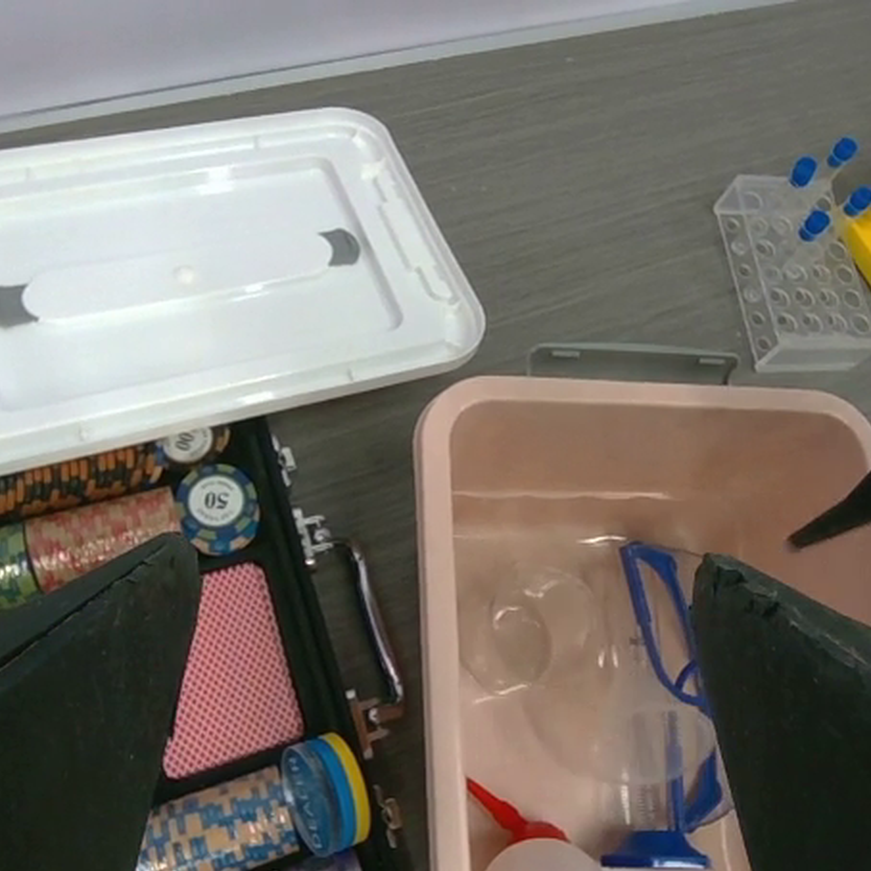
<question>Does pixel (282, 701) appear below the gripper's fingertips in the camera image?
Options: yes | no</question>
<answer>yes</answer>
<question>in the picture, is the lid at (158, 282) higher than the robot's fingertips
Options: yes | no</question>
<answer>yes</answer>
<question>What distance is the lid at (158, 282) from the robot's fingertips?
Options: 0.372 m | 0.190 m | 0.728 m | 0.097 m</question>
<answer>0.372 m</answer>
